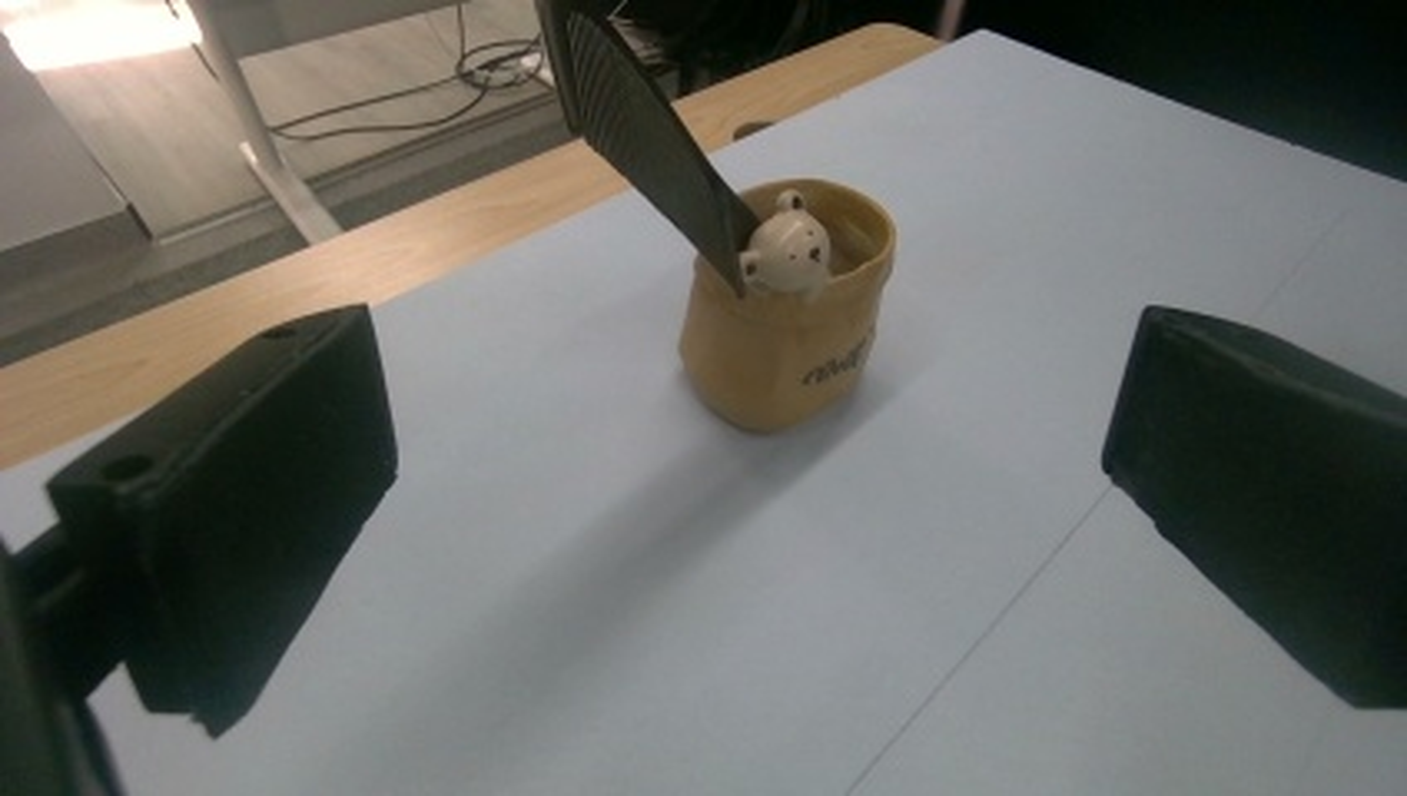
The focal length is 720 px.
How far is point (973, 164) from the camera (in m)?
0.465
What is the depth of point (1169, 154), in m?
0.482
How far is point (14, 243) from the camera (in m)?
1.225
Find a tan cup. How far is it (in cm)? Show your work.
Position in the image: (774, 346)
Edge pixels: (693, 283), (874, 326)
Apparent size = √((874 − 693)² + (326 − 283)²) = 186 px
Physical size ≈ 7.5 cm
Depth = focal length × physical size / apparent size = 720 × 7.5 / 186 = 29.0 cm
